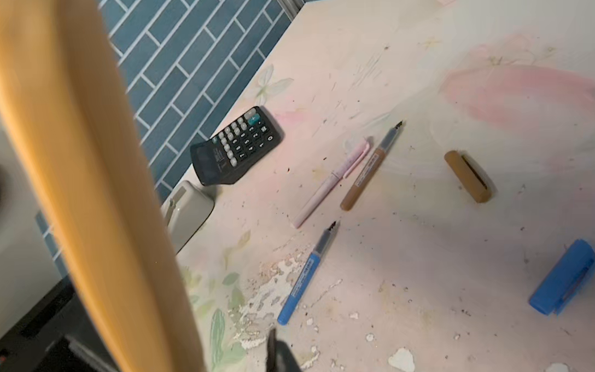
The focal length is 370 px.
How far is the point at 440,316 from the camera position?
1.174ft

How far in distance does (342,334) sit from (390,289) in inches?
2.43

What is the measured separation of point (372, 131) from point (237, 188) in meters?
0.217

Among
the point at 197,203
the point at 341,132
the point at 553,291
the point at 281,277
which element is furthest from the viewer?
the point at 197,203

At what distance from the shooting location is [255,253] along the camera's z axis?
0.497 metres

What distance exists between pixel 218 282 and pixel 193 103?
0.373 meters

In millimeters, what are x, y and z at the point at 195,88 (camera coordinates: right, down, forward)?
(-210, -186, 723)

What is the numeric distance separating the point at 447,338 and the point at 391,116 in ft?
0.816

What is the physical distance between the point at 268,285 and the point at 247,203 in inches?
5.24

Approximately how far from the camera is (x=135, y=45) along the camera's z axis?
0.615 meters

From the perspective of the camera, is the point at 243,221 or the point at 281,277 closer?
the point at 281,277

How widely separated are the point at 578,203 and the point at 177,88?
0.600m

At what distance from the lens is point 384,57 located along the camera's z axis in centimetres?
56.1

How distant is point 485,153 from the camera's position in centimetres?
41.2

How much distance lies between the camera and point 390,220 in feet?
1.398

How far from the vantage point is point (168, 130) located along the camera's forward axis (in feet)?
2.320

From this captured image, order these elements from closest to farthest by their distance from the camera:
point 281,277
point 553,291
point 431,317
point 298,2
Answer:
point 553,291
point 431,317
point 281,277
point 298,2

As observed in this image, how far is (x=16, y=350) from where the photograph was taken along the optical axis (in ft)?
0.316

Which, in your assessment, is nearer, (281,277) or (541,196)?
(541,196)

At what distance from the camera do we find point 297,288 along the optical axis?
0.430 m

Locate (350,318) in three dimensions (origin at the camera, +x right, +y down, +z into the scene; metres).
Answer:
(0.046, 0.118, 0.393)

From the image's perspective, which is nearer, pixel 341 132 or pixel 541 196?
pixel 541 196

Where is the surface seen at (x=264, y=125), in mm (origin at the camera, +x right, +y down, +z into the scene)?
(-56, -93, 606)
